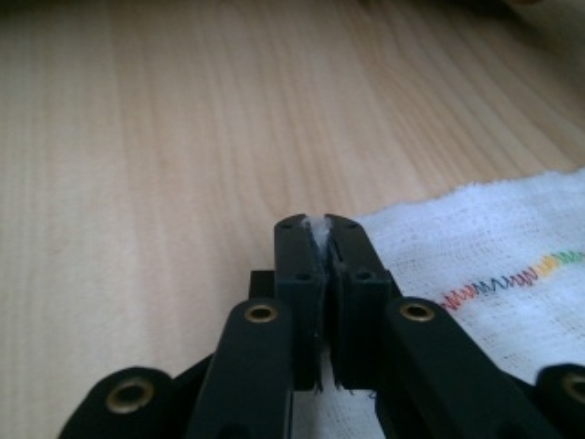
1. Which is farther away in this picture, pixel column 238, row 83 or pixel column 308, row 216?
Probably pixel column 238, row 83.
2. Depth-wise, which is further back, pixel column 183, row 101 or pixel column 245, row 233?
Pixel column 183, row 101 sits farther back.
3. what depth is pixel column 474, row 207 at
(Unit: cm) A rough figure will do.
Its depth is about 13 cm.
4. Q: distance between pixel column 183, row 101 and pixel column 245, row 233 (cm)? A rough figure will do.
It comes to 6 cm.
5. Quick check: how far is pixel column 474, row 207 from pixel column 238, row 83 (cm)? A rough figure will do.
Roughly 9 cm in a straight line.
